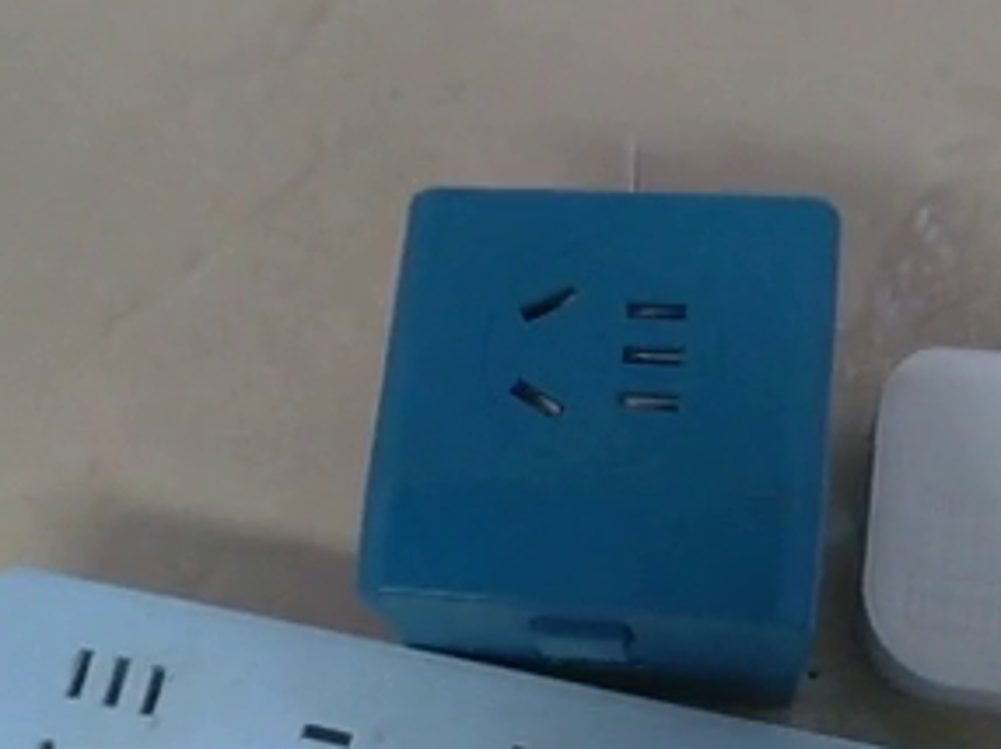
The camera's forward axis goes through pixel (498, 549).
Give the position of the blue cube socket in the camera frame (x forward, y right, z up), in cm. [17.4, 1.3, 1.4]
